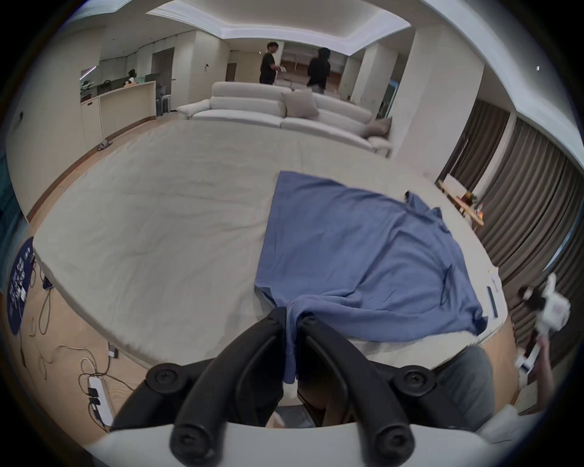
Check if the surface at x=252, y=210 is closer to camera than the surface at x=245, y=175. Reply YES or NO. YES
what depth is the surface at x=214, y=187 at around 38.0 centimeters
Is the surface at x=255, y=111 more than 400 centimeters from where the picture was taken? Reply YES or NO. NO
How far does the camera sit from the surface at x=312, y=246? around 32.9 centimeters
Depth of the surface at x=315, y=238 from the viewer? around 34.3 centimeters
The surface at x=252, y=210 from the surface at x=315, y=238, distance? around 14.6 centimeters
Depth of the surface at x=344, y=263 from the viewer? around 32.1 centimeters
